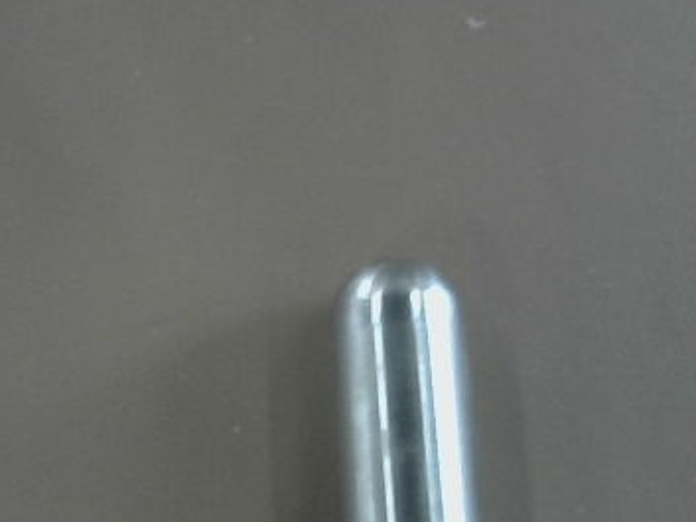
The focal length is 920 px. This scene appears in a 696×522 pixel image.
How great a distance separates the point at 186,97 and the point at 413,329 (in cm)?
6.4

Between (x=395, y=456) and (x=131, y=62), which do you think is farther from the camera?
(x=131, y=62)

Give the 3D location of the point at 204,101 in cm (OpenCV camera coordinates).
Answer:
(-2.8, -3.1, 18.1)

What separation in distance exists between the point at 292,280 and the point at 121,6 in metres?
0.065

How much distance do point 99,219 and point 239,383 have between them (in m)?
0.042

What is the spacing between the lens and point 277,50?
18.2 centimetres

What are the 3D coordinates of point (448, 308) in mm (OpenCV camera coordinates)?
(18, 9, 169)

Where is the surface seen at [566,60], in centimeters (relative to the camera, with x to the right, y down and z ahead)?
(4.2, -3.9, 18.1)

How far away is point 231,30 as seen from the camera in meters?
0.182

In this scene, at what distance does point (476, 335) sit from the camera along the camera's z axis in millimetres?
174

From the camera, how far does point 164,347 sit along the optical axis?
17.4cm

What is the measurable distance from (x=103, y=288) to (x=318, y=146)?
50 millimetres

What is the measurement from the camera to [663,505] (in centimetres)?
17.0

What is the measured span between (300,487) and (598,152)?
0.085m

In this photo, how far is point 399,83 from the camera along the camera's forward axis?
0.593ft

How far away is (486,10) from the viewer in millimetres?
182

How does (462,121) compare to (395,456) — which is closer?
(395,456)

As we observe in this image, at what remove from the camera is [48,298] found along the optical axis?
6.92 inches

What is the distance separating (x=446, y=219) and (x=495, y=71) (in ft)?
0.100

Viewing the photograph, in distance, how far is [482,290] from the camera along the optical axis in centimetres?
17.5
